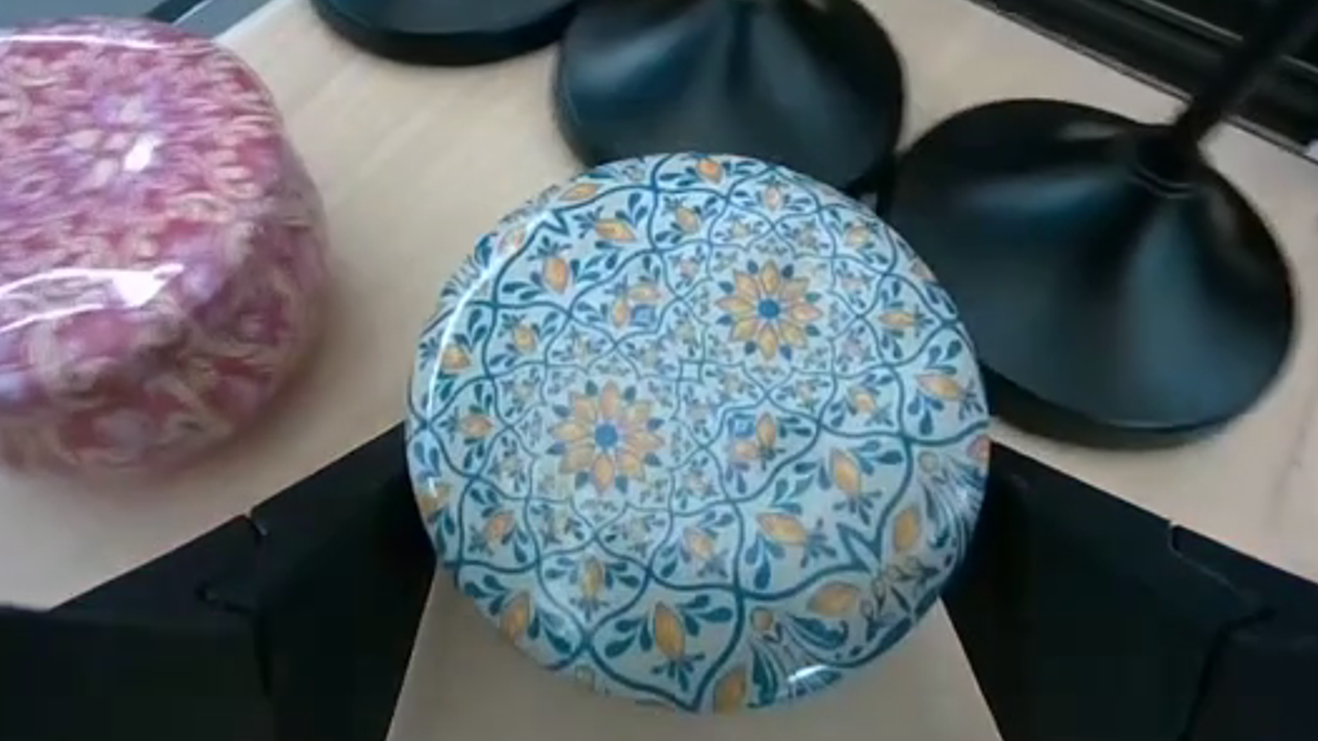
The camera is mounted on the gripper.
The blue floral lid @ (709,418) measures 0.062 metres across.
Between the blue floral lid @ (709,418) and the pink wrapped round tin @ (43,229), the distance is 0.083 metres.
